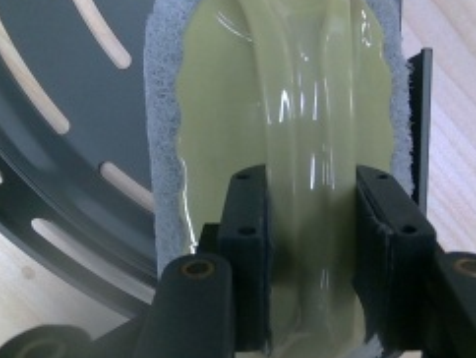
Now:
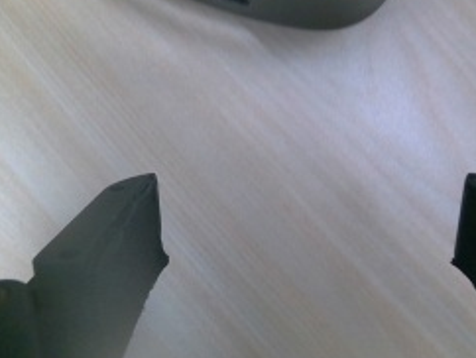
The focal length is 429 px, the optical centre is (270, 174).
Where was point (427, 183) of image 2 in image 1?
out of view
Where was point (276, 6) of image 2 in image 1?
hidden
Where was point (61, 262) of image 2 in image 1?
on the gripper
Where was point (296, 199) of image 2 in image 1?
out of view
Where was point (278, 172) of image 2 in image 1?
out of view
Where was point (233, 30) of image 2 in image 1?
hidden
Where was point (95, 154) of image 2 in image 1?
out of view
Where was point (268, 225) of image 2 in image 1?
out of view
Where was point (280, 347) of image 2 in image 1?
out of view
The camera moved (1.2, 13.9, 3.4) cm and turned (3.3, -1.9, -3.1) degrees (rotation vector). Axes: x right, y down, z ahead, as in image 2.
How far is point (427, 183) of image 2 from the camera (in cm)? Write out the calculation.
In image 1: out of view, so can't triangulate
Depth by eye ≈ 16.5 cm
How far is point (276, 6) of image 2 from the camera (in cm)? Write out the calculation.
In image 1: hidden, so can't triangulate
Depth by eye ≈ 14.0 cm
